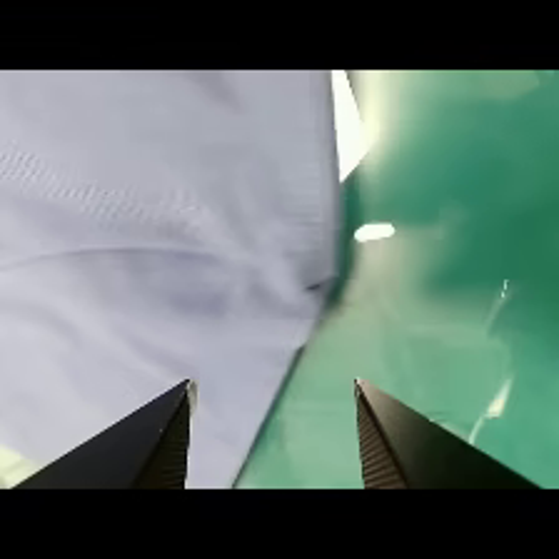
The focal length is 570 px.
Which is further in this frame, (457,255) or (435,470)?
(457,255)

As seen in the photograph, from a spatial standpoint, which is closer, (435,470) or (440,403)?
(435,470)

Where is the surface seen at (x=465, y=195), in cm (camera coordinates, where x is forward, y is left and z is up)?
(16.2, -6.3, 3.3)

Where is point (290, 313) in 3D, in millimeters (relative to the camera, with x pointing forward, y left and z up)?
(215, -18, -1)

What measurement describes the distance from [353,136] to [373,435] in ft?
0.279

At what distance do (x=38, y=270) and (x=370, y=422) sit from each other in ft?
0.588

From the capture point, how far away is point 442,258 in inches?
6.94

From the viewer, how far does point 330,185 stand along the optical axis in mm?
177

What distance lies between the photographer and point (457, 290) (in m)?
0.181

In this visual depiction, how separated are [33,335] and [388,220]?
0.199 meters

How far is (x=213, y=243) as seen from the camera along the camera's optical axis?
21.1cm

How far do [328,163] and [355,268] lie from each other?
0.038 m

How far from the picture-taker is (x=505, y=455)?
0.211 metres

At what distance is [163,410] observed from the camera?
0.142 m

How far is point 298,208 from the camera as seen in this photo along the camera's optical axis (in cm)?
18.7

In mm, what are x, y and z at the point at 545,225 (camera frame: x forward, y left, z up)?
(159, -84, 23)

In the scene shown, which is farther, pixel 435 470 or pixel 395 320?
pixel 395 320

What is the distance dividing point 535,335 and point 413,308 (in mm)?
37

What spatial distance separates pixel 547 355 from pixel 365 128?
0.092 meters

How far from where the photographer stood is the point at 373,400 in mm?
146

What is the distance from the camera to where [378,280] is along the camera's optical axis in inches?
7.51
